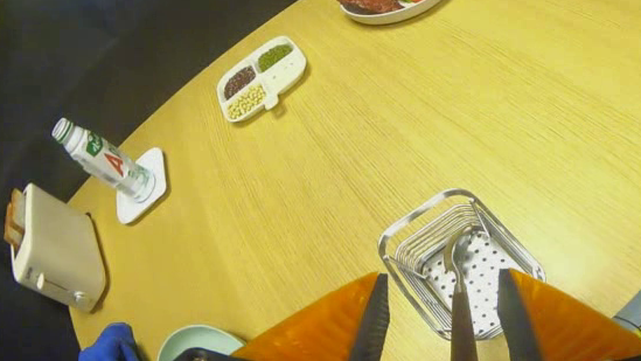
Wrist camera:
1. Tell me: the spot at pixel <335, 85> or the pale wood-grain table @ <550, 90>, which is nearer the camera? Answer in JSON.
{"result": "pale wood-grain table @ <550, 90>"}
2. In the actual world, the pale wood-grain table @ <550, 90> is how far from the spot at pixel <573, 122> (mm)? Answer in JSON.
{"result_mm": 55}
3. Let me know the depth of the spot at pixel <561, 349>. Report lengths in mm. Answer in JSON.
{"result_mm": 76}
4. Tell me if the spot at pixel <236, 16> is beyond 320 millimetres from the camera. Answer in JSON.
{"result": true}
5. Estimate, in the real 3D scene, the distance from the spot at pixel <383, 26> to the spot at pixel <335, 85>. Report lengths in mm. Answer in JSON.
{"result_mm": 148}
